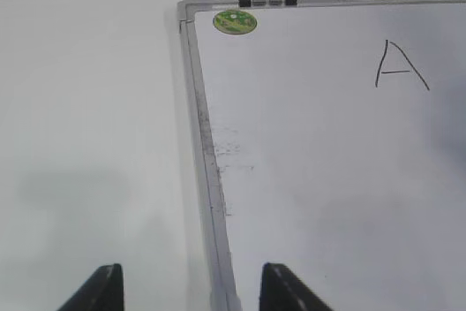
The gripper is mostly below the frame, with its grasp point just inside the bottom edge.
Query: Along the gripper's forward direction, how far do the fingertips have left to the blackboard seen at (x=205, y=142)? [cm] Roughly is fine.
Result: 29 cm
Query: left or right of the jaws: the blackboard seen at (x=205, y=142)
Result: right
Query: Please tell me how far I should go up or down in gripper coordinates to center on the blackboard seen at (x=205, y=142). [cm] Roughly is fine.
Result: down 4 cm
